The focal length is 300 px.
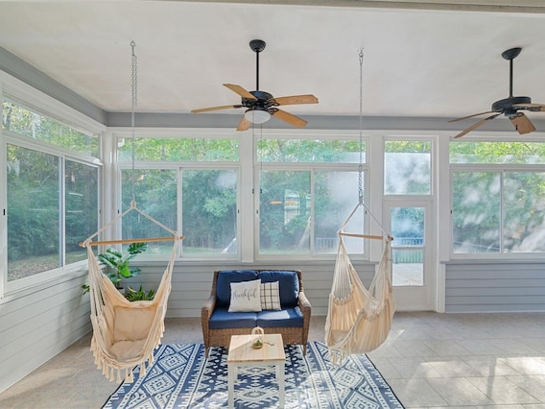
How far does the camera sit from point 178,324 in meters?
3.88

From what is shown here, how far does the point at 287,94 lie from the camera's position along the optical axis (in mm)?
3499

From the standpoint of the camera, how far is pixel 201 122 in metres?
4.21

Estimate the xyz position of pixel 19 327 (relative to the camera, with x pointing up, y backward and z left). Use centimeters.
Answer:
(-108, -255, 222)

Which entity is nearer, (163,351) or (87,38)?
(87,38)

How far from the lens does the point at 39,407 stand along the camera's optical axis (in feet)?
7.28

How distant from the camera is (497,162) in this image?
15.1 ft

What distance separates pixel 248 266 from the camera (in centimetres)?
425

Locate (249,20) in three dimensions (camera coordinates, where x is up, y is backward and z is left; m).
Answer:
(1.30, -2.11, 0.16)

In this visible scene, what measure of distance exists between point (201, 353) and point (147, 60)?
2924 millimetres

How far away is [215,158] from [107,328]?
2.59 meters

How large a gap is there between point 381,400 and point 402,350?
1.02 metres

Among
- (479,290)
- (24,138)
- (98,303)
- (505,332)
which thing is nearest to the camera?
(98,303)

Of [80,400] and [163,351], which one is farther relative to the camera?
[163,351]

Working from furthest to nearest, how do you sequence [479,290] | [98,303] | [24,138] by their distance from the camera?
[479,290] > [24,138] > [98,303]

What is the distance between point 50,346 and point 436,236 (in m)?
5.02

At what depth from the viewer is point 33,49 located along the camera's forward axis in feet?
8.14

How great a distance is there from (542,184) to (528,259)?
1161 mm

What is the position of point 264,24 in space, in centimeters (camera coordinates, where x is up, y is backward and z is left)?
(130, -215, 6)

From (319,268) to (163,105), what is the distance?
10.1 ft

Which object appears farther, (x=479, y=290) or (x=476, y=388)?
(x=479, y=290)

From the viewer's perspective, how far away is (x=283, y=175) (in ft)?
14.3

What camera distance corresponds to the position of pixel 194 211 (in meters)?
4.28
